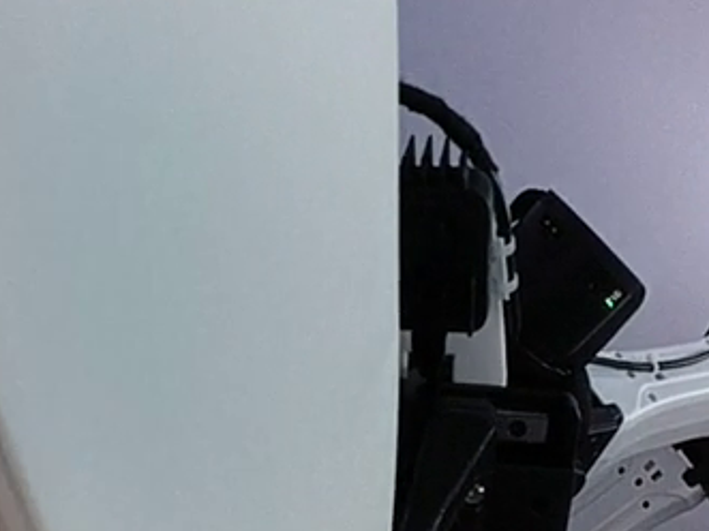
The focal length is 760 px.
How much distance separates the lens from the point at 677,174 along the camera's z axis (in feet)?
2.478

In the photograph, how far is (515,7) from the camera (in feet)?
2.555

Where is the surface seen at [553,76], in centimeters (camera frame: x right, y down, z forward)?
(21.4, -20.1, 77.5)

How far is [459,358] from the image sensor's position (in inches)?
9.29

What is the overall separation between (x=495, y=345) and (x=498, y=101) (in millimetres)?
594

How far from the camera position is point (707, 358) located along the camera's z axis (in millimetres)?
436

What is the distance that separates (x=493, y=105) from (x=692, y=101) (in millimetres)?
220

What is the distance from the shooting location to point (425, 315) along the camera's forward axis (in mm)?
215

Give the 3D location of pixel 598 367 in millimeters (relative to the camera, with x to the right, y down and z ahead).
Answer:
(134, 55, 399)

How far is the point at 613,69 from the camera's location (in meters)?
0.764

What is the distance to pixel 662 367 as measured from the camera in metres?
0.419

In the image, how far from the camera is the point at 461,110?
2.596 ft

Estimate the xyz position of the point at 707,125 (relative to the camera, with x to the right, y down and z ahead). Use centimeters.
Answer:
(38.2, -15.0, 74.8)

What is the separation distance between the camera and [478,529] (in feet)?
0.716

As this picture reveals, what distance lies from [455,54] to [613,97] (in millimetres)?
176
